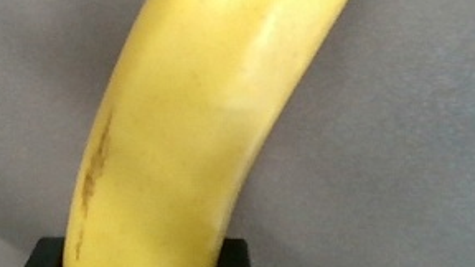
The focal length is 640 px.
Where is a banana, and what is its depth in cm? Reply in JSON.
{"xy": [243, 7], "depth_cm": 12.3}
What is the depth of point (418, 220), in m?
0.17
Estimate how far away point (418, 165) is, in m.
0.17
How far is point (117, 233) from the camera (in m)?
0.13
